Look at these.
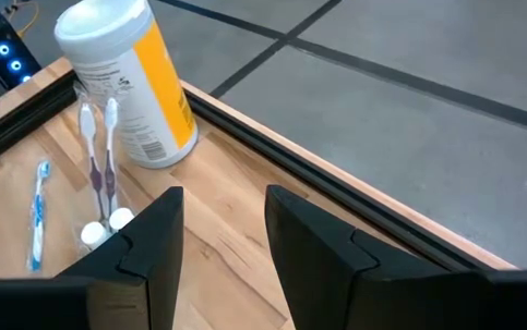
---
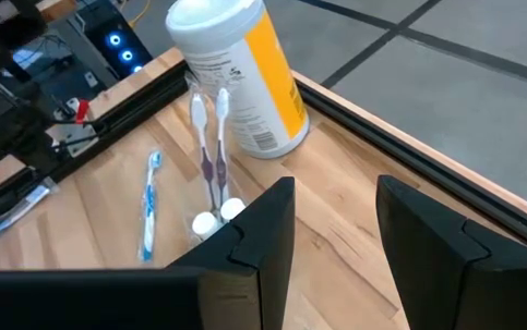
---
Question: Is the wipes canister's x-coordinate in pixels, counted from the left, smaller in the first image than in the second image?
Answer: yes

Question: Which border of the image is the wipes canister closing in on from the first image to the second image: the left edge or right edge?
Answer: right edge

